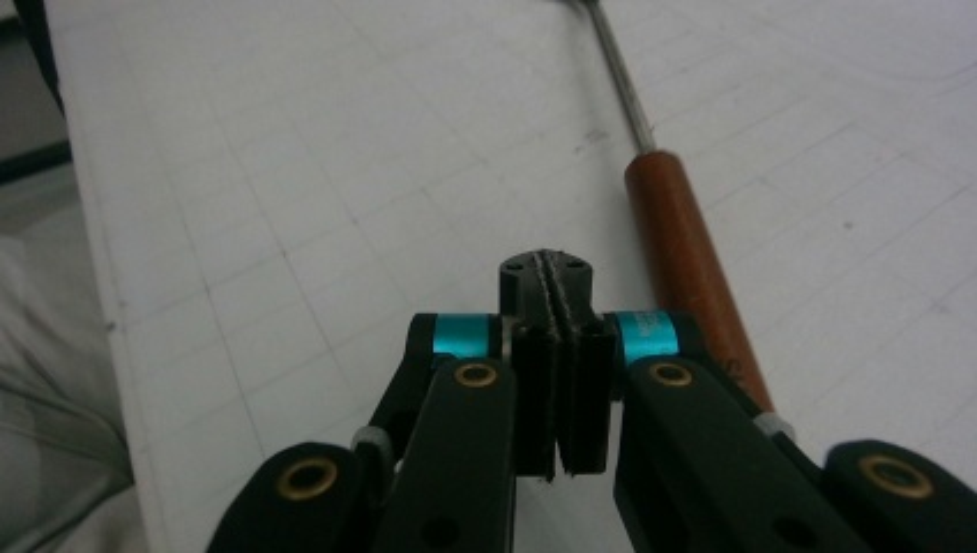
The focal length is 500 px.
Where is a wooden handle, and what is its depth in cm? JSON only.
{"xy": [690, 284], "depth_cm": 13.0}
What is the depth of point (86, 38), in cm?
24.1
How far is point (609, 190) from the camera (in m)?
0.164
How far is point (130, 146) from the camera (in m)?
0.190
